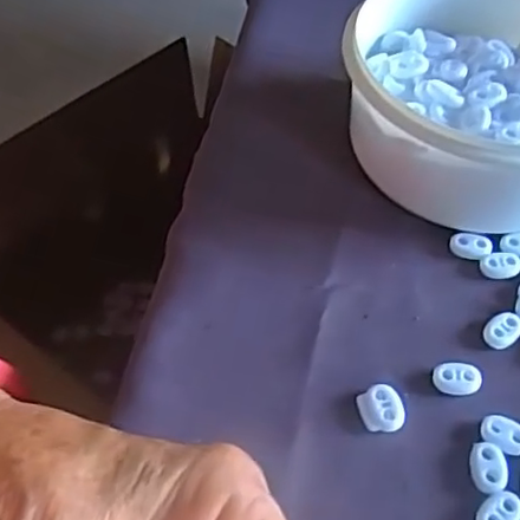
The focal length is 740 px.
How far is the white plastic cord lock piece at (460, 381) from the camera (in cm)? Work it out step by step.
Edges: (431, 378), (482, 378)
True span ≈ 2.4 cm
Span in the image = 482 − 431 = 51 px
Distance = focal length × true span / span in the image = 740 × 2.4 / 51 = 34.8 cm
